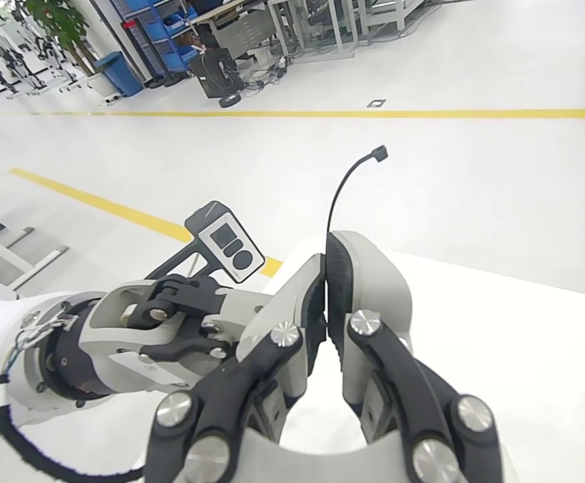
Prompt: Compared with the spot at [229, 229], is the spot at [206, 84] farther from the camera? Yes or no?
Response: Yes

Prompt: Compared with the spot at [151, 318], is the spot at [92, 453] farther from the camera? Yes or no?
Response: Yes

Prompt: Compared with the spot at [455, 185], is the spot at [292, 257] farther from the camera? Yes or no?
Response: No

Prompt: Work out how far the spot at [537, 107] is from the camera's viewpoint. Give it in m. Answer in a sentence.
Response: It's roughly 1.648m from the lens.

